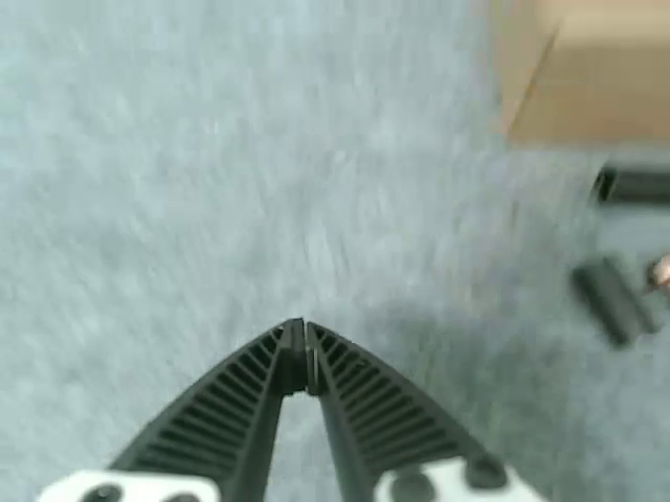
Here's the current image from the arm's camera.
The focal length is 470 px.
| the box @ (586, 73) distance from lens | 7 inches |
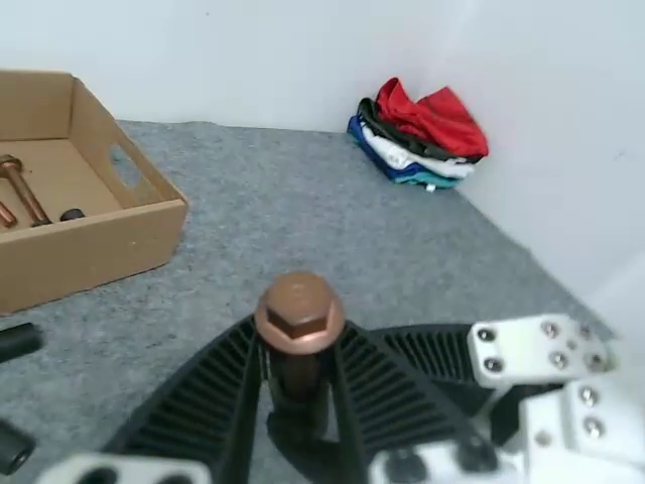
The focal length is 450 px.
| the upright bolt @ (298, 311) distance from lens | 4 inches |
